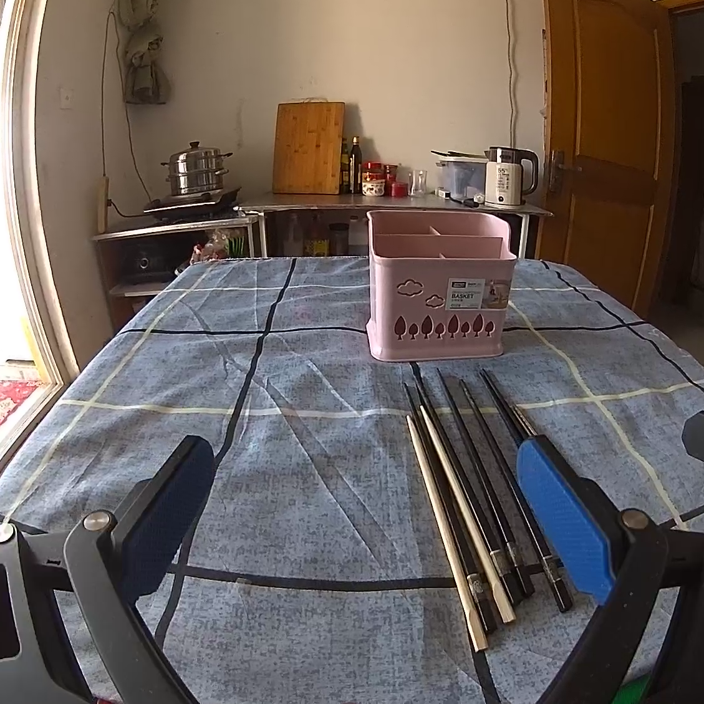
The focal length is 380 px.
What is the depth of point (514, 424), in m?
0.298
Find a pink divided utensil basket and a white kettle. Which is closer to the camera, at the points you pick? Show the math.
Pink divided utensil basket: pixel (442, 269), depth ~ 36.1 cm
White kettle: pixel (512, 170), depth ~ 126.8 cm
Compare the depths: 36.1 < 126.8
Closer: pink divided utensil basket
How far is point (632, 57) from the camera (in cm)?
108.8
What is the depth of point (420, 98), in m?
1.543
